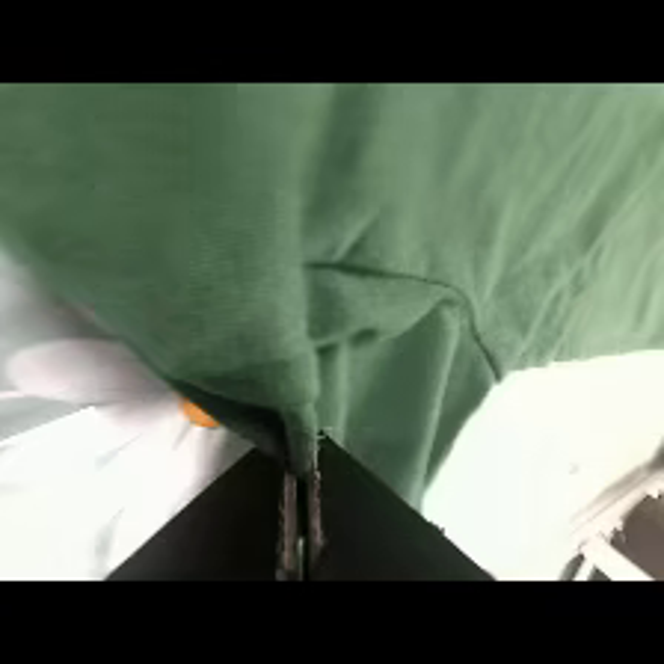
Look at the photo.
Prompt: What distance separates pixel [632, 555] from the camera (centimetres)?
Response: Pixel [632, 555] sits about 61.7 cm away.

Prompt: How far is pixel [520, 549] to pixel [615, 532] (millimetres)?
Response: About 210 mm, straight-line.

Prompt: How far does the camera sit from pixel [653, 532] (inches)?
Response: It's about 24.4 in away.

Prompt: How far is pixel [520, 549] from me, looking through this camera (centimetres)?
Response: About 46.6 cm.

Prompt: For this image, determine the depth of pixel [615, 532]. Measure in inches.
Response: It's roughly 24.7 in from the lens.

